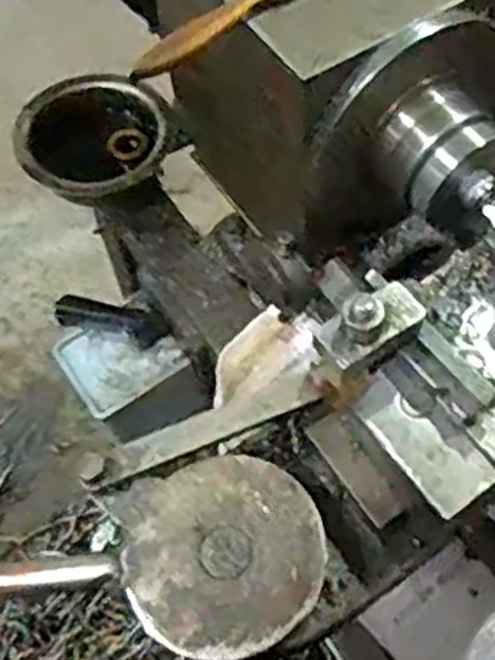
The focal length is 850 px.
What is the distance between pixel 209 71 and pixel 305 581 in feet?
1.288

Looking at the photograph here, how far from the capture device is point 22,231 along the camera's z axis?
5.566 ft

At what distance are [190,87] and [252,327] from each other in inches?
7.67

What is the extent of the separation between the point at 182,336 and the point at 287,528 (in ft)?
1.037

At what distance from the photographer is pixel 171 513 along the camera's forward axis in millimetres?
461

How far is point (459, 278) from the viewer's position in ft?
1.559

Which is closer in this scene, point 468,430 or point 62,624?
point 468,430

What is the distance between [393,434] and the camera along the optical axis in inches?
17.14

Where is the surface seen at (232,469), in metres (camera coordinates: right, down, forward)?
(-0.007, 0.074, 0.465)

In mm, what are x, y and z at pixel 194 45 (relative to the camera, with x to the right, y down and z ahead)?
(-28, -149, 439)

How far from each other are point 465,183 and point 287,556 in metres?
0.224

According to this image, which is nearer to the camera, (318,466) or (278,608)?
(278,608)

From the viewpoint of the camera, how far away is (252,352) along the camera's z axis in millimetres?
676

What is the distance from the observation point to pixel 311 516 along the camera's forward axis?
445 mm

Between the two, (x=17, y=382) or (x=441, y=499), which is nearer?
(x=441, y=499)

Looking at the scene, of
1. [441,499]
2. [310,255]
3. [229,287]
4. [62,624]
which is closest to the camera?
[441,499]

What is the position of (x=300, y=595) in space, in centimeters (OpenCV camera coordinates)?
(2.6, 12.9, 42.5)

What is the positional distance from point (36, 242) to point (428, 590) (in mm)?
1280

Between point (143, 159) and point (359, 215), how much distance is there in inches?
10.12

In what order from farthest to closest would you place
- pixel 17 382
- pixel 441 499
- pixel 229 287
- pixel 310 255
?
pixel 17 382, pixel 229 287, pixel 310 255, pixel 441 499

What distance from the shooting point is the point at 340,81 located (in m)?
0.448

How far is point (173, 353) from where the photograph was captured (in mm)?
760

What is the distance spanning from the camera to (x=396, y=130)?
1.571ft
